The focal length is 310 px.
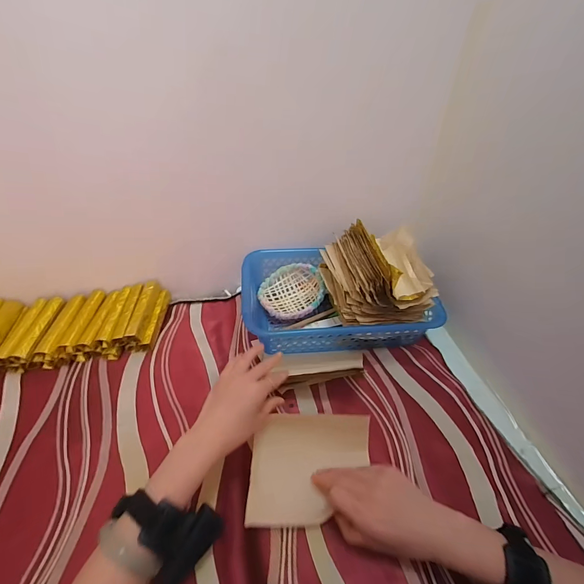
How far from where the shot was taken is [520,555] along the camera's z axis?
29.4 cm

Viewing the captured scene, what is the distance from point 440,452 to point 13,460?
0.561 meters

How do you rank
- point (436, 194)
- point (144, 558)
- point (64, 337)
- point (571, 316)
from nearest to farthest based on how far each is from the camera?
point (144, 558)
point (571, 316)
point (64, 337)
point (436, 194)

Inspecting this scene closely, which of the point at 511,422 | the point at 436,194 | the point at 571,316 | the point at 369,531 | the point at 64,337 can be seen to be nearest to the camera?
the point at 369,531

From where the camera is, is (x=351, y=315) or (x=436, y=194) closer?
(x=351, y=315)

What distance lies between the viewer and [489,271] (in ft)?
1.625

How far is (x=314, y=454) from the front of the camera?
0.397m

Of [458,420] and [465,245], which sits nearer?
[458,420]

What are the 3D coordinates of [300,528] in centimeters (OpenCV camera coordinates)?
(0.9, 26.2, 34.6)

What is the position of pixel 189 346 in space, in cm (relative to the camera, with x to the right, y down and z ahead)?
(-18.1, 9.6, 55.2)

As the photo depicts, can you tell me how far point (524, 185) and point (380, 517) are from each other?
16.94 inches

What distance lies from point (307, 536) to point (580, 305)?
375mm

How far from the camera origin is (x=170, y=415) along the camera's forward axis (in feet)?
1.494

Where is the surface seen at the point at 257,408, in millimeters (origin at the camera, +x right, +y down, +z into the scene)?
(-40, 137, 365)

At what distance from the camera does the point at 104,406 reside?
1.530 feet

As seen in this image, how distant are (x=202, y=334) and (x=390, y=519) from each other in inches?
15.84

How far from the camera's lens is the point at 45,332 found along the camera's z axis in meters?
0.525

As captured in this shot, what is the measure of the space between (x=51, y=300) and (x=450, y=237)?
29.76 inches

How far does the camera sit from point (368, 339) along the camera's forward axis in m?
0.510

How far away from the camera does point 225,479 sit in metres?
0.390

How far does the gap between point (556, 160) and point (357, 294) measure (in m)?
0.287

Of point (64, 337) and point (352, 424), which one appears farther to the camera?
point (64, 337)

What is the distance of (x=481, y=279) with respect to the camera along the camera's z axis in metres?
0.521
